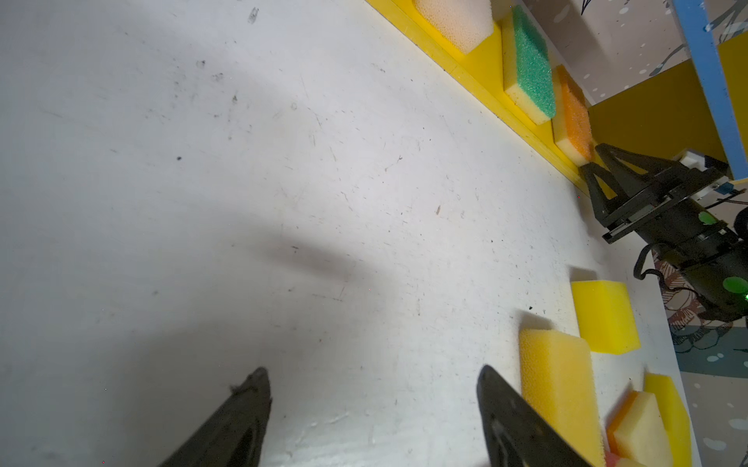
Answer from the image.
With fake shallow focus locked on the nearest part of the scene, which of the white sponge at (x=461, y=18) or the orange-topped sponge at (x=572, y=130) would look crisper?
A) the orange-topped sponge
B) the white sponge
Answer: B)
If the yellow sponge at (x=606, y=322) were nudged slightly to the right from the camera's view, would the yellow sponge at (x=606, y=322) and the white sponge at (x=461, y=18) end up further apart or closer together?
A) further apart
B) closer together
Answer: A)
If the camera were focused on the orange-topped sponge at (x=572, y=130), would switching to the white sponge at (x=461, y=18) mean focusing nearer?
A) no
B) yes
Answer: B)
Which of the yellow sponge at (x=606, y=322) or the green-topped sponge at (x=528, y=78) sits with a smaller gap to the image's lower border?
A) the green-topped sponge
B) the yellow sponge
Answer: B)
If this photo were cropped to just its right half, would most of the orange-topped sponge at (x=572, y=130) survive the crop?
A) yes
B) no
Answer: A)
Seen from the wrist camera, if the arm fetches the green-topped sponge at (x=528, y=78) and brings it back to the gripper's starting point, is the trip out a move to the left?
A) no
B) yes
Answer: A)
